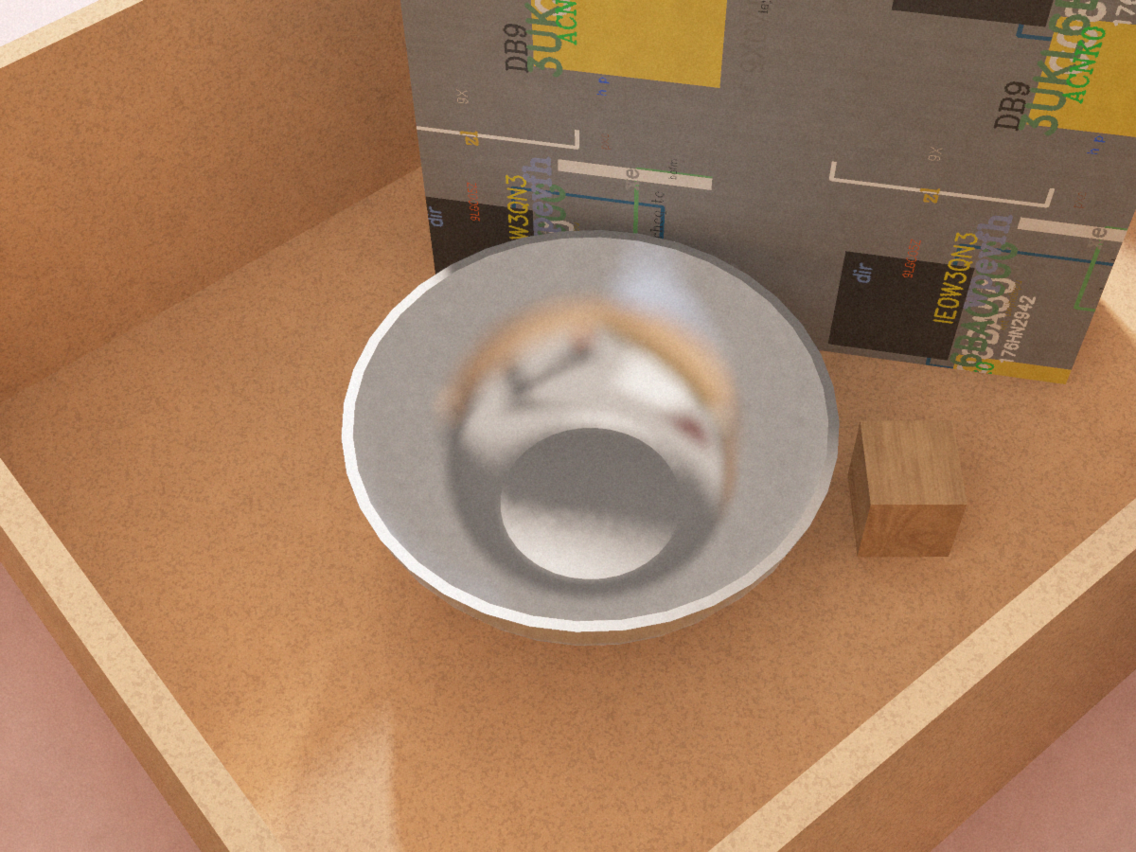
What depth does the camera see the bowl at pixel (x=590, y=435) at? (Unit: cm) 48.4 centimeters.
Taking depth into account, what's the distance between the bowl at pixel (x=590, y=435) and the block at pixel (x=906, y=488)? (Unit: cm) 10.0 centimeters.
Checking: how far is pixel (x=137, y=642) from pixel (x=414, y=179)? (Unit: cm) 19.8 centimeters.
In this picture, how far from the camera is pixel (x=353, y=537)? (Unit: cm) 46.8 centimeters.
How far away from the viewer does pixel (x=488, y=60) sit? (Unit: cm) 43.3 centimeters.
